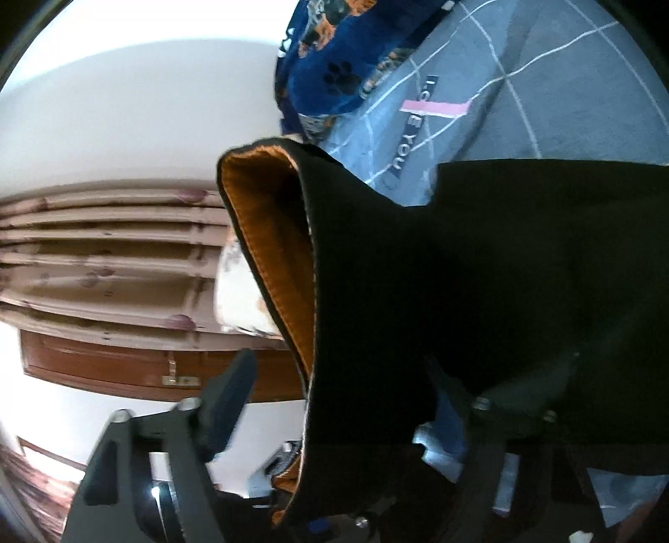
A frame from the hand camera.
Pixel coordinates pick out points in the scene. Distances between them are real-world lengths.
distance from pixel (173, 247) to pixel (475, 201)? Tell me briefly.
The distance is about 107.7 centimetres.
In the actual world, pixel (368, 134) is how far from pixel (133, 239)? Tell me briefly.
Roughly 100.5 centimetres in a straight line.
Find the depth of pixel (220, 467). Tell me briefly.
Roughly 98.5 centimetres from the viewpoint.
Please report how much more distance separates the camera from pixel (160, 148) than from pixel (368, 134). Tell me briefly.
That's about 32.4 centimetres.
